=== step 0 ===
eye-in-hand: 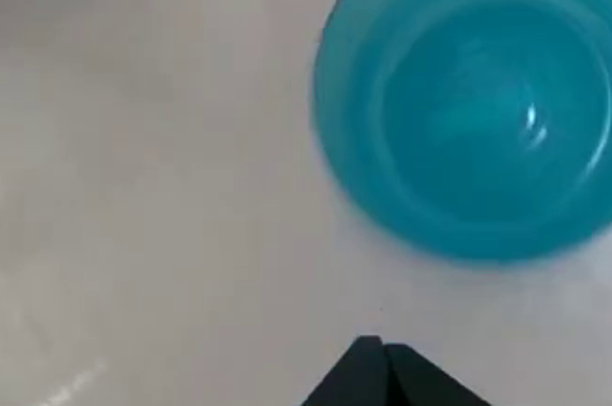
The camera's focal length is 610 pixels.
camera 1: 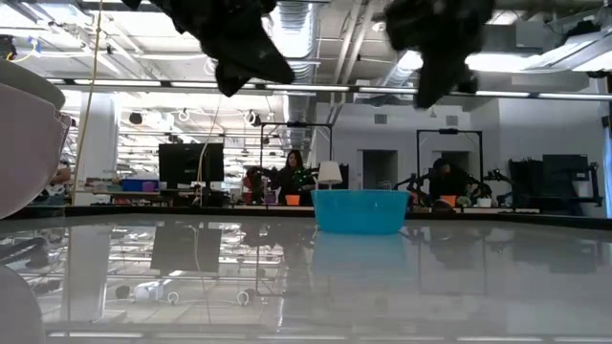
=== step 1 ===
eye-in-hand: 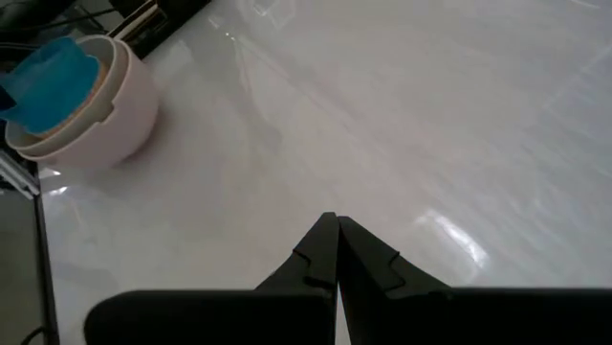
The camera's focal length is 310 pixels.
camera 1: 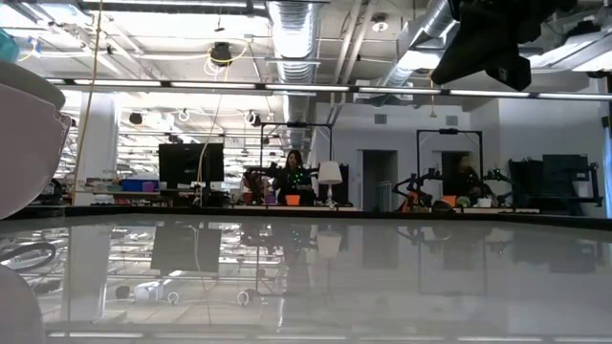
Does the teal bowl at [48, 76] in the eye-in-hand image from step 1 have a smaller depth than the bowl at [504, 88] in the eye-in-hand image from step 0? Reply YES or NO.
NO
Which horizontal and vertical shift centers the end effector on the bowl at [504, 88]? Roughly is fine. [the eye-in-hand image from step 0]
right: 0.06 m, then up: 0.04 m
